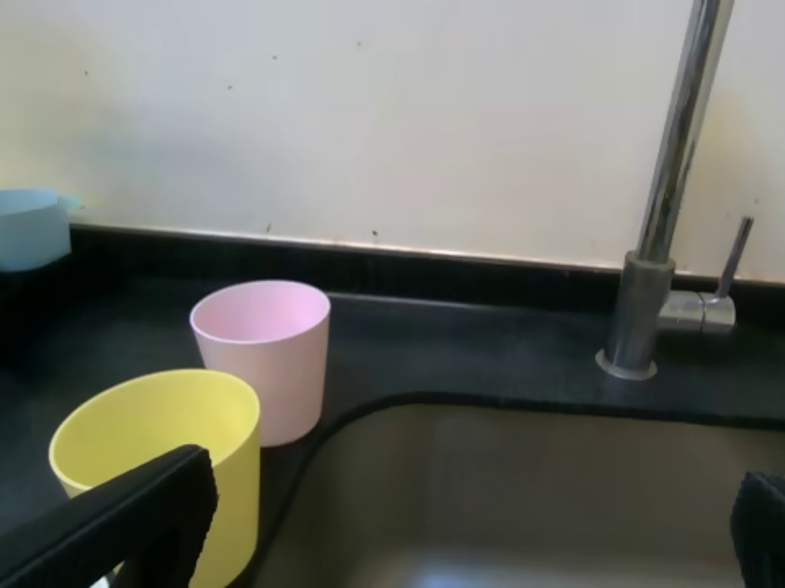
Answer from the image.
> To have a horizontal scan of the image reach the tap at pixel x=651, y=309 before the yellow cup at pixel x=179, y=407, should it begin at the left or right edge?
right
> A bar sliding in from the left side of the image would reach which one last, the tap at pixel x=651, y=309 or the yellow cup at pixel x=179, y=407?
the tap
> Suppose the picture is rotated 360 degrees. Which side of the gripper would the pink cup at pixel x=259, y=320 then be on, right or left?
left
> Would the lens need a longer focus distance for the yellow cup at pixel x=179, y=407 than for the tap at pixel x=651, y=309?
no
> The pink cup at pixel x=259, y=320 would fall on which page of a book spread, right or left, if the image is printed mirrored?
right
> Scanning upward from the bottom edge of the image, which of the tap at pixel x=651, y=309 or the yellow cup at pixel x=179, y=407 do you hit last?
the tap
